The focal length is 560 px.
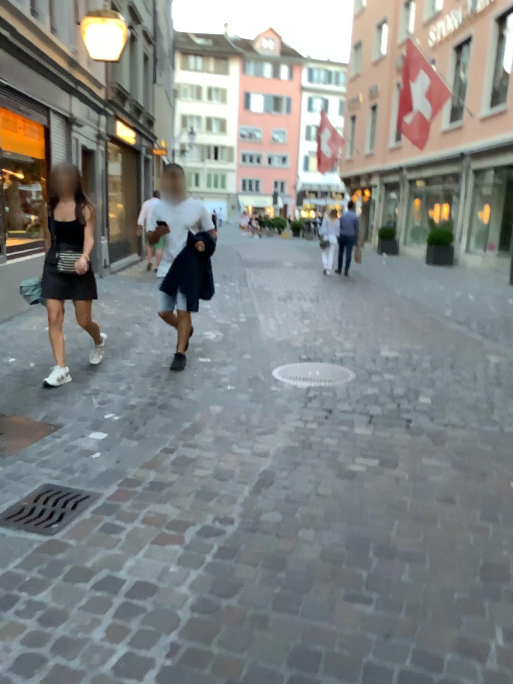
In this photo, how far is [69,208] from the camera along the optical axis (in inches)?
163

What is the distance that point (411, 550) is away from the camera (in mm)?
2232

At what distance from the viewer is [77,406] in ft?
12.4

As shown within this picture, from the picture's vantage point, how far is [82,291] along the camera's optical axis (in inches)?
172

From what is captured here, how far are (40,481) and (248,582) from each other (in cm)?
128

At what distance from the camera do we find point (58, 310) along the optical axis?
429 centimetres

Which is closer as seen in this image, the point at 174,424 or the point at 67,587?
the point at 67,587

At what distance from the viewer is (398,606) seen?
75.1 inches

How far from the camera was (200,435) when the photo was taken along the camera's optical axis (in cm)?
337

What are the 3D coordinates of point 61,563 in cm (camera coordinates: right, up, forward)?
(-72, -85, 208)

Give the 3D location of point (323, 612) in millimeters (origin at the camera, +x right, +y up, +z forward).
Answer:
(225, -920, 1867)

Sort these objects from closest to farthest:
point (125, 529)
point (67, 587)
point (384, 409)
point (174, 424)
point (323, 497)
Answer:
1. point (67, 587)
2. point (125, 529)
3. point (323, 497)
4. point (174, 424)
5. point (384, 409)

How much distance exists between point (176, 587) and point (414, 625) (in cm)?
80

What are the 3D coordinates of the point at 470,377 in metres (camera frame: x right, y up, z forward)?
(1.82, -0.36, 4.78)

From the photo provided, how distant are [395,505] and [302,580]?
0.74m

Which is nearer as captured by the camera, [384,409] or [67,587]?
[67,587]

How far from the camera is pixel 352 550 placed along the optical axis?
2.21 meters

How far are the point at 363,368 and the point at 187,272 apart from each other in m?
1.76

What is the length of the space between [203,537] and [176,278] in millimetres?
2693

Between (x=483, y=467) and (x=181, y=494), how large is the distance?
63.5 inches

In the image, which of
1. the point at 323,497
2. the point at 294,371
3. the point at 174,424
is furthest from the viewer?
the point at 294,371

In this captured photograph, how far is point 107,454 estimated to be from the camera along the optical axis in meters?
3.07

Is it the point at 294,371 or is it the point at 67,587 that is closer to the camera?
the point at 67,587
